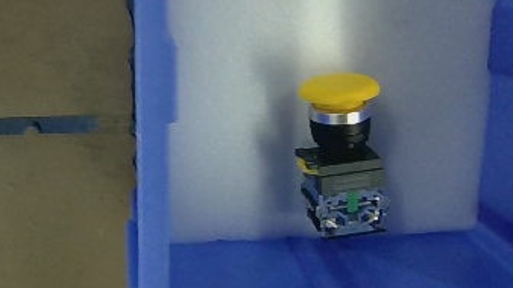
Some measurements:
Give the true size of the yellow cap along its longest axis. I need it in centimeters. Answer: about 4 centimetres
